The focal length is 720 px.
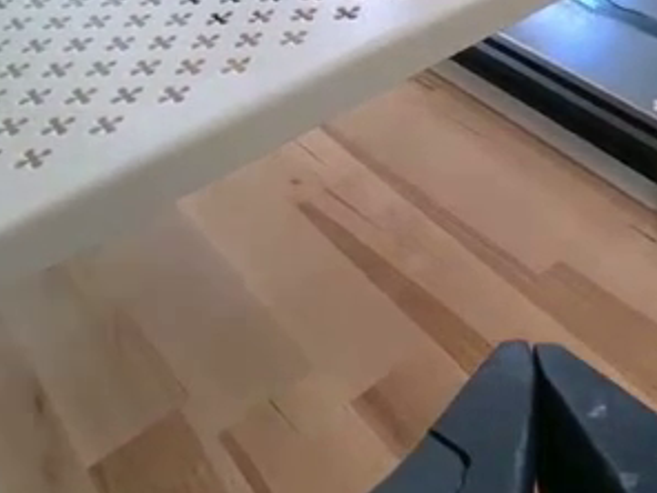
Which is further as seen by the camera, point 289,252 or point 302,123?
point 289,252

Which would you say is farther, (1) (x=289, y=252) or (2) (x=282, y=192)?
(2) (x=282, y=192)

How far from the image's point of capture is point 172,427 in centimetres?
29.7

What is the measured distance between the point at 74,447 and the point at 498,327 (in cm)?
17.3

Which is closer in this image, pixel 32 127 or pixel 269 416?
pixel 32 127

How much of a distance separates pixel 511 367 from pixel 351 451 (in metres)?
0.19

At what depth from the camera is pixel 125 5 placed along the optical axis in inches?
8.34

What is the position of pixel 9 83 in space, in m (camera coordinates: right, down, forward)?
(-0.076, -0.040, 0.192)

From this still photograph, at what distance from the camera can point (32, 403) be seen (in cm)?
32.1

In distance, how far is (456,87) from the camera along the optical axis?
420 millimetres

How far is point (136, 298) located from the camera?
0.35m

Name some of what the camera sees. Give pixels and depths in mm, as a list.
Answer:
- wooden tabletop (416, 287): 321 mm
- white perforated shelf (125, 14): 209 mm

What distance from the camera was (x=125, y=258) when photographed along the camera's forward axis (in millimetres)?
372

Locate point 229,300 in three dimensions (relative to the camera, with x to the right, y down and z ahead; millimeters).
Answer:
(-43, 25, 338)

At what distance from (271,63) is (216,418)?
0.542 ft

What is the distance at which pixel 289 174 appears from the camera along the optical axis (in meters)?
0.39

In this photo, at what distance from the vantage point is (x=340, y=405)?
287mm

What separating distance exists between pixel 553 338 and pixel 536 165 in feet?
0.36
